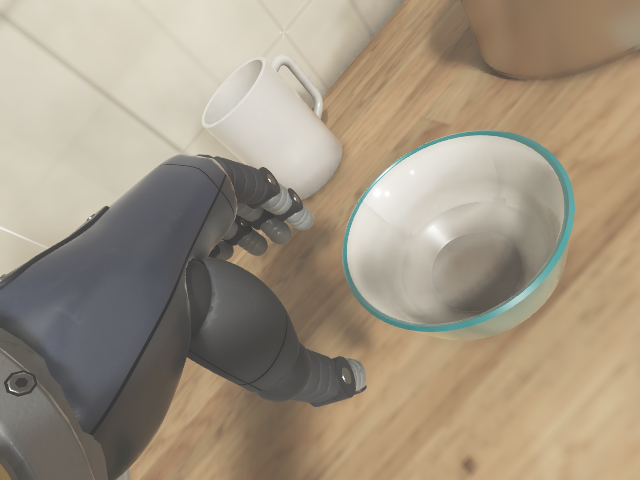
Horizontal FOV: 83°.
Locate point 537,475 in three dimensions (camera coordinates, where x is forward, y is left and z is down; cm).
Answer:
(18.1, -10.9, 11.8)

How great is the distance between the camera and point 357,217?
9.86 inches

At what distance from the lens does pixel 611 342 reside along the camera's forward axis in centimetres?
18.8

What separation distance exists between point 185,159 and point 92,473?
9.5 centimetres

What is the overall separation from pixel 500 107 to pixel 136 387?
0.34 metres

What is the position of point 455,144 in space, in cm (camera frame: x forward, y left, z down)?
(23.1, -8.7, -6.2)

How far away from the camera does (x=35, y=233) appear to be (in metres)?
0.43

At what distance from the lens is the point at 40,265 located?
7.5 centimetres

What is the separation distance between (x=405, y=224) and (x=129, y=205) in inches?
8.22

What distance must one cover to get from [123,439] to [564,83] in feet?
1.17

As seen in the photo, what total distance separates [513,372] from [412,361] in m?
0.06

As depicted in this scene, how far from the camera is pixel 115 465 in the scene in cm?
6.9

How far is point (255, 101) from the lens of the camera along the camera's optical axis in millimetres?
334

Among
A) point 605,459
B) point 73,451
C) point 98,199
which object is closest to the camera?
point 73,451

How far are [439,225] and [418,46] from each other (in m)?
0.28

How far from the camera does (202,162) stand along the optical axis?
0.13m

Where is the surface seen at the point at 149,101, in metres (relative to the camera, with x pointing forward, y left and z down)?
(0.427, 0.203, -0.165)

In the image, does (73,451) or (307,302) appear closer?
(73,451)

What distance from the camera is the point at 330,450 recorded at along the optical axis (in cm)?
25.3

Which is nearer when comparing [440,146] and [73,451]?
[73,451]

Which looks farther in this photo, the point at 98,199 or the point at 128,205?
the point at 98,199

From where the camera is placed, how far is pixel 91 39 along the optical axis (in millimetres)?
378

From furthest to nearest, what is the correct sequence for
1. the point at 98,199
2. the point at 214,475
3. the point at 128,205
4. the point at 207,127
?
the point at 98,199, the point at 207,127, the point at 214,475, the point at 128,205
